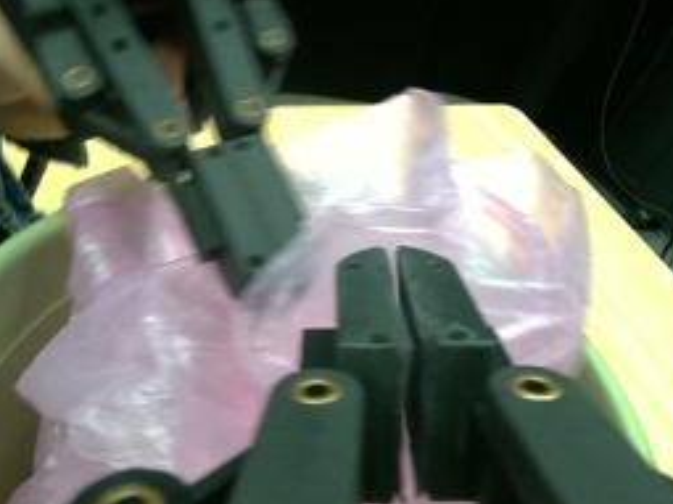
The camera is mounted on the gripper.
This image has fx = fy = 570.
Query: depth from camera for the point at (653,315)
Result: 0.5 metres
Query: the depth at the point at (645,222)?
Result: 1.7 metres
Query: What is the true 3D distance from the point at (592,143) to the point at (199,323)?
Result: 1.7 metres
Query: Determine the distance from the point at (653,315) to the point at (663,77).
Result: 1.2 metres
Query: How far into the scene is the point at (568,96), counting from the camera?
Result: 1.6 metres
Query: Which of the point at (592,143) and the point at (389,410) is at the greater distance from the camera?
Result: The point at (592,143)
Query: Is the point at (199,323) nearer to the point the photo was taken from than the point at (663,77)? Yes or no?
Result: Yes
Query: Between the point at (645,222) and the point at (389,410), how far is it?
Result: 1.9 metres
